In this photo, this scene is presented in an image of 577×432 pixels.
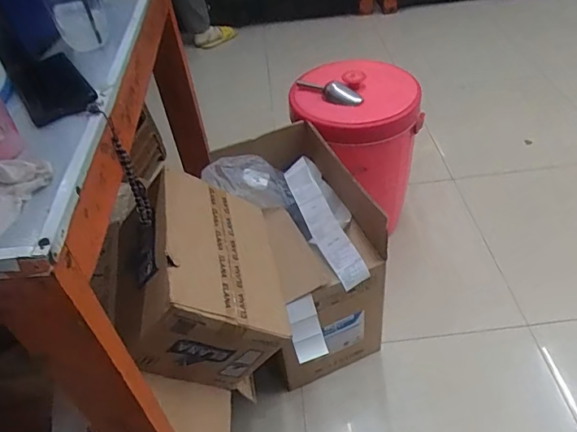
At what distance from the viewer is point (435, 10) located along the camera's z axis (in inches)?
89.13

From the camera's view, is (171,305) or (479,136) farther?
(479,136)

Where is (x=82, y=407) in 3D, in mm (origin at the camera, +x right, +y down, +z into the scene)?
(-255, 237, 602)

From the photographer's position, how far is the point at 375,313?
3.702ft

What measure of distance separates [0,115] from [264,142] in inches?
29.55

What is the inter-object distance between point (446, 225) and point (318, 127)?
683 mm

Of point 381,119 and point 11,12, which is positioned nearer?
point 11,12

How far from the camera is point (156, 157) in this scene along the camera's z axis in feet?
6.094

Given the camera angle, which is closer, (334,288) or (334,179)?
(334,288)

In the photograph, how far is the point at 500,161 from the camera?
7.977 ft

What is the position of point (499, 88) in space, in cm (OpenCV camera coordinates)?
(94.9, -57.2, 219.3)

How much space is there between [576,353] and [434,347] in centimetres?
35.4

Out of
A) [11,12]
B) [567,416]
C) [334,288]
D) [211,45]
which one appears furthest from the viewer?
[211,45]

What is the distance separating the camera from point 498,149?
238.4cm

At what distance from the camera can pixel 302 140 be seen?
120.4 centimetres

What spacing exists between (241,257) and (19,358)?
0.539 metres

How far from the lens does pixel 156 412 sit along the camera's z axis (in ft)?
2.122

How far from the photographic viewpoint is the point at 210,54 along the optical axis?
9.149ft

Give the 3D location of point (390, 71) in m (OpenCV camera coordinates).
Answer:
(0.271, -0.383, 1.295)

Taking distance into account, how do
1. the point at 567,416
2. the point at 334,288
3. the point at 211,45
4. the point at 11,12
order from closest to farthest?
the point at 11,12 → the point at 334,288 → the point at 567,416 → the point at 211,45

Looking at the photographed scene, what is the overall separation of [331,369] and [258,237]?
424 millimetres

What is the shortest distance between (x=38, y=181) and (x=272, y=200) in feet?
2.319

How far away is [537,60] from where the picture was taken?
2.074m
